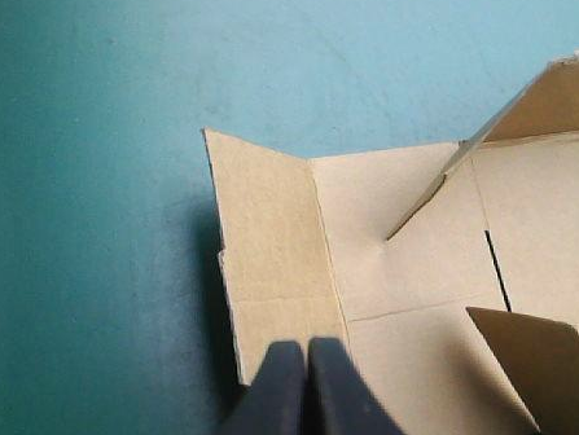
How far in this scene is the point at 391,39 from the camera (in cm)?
41.7

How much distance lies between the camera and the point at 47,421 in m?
0.316

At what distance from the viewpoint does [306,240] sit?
1.120ft

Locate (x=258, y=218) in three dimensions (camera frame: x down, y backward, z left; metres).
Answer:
(0.000, -0.302, 0.015)

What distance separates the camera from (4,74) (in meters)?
0.356

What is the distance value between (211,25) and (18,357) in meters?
0.217

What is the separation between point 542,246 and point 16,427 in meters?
0.310

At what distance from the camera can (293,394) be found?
0.312ft

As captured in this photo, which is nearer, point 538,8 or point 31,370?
point 31,370

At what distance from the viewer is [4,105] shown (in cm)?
35.1

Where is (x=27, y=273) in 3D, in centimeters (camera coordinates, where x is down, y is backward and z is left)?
(2.9, -33.1, 13.3)

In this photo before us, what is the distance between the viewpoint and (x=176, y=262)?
34.9 cm

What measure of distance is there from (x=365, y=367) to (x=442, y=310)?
57 millimetres

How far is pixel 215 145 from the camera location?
289mm

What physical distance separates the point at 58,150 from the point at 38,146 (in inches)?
0.42

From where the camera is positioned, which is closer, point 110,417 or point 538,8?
point 110,417

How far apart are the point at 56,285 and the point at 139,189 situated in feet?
0.217

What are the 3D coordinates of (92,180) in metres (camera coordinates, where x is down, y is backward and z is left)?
(-0.020, -0.351, 0.107)

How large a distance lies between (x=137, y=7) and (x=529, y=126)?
24.4 centimetres

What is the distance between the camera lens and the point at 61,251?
0.337m
